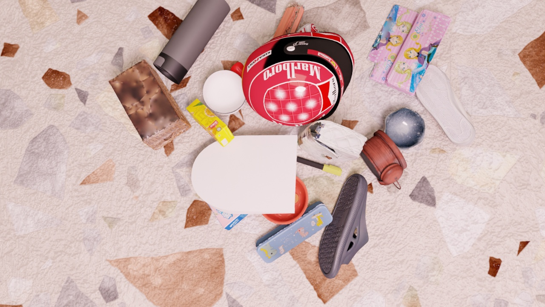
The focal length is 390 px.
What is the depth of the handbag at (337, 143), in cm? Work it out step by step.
Edge pixels: (301, 131), (359, 156)
Physical size parallel to the image plane ≈ 15.4 cm
Apparent size = √((359 − 301)² + (156 − 131)²) = 63 px
Distance from the camera = focal length × physical size ÷ apparent size = 390 × 15.4 ÷ 63 = 95.3 cm
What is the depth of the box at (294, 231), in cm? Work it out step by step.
Edge pixels: (258, 254), (328, 209)
Physical size parallel to the image plane ≈ 20.8 cm
Apparent size = √((328 − 258)² + (254 − 209)²) = 83 px
Distance from the camera = focal length × physical size ÷ apparent size = 390 × 20.8 ÷ 83 = 97.7 cm
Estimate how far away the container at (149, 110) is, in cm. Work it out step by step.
Edge pixels: (126, 69), (171, 141)
Physical size parallel to the image plane ≈ 21.2 cm
Apparent size = √((171 − 126)² + (141 − 69)²) = 85 px
Distance from the camera = focal length × physical size ÷ apparent size = 390 × 21.2 ÷ 85 = 97.3 cm
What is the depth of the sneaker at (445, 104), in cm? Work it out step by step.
Edge pixels: (424, 74), (473, 140)
Physical size parallel to the image plane ≈ 21.5 cm
Apparent size = √((473 − 424)² + (140 − 74)²) = 82 px
Distance from the camera = focal length × physical size ÷ apparent size = 390 × 21.5 ÷ 82 = 102.3 cm
